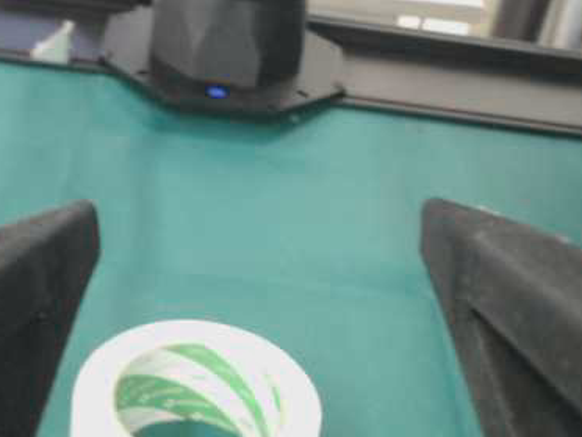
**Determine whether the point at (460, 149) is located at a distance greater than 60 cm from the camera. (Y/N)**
Y

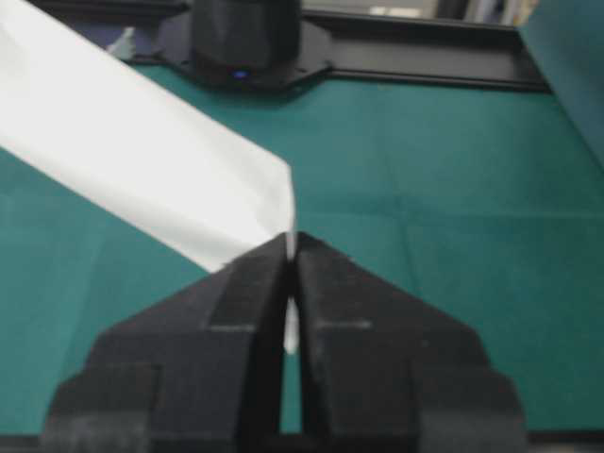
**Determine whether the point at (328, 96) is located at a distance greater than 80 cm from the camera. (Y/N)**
N

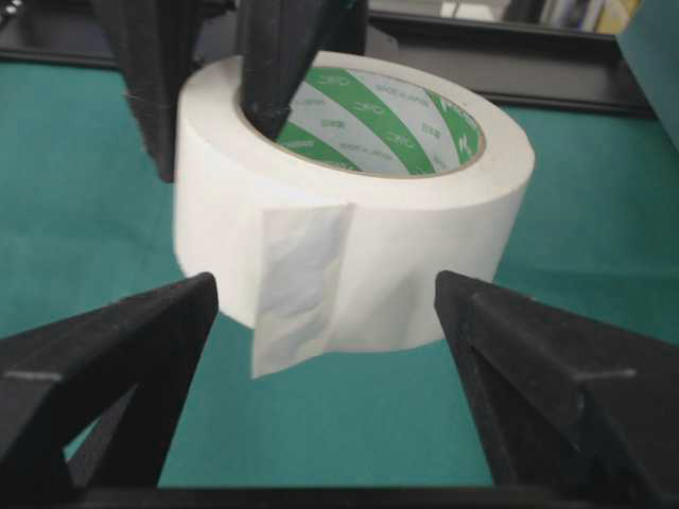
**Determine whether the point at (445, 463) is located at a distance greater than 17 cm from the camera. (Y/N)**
Y

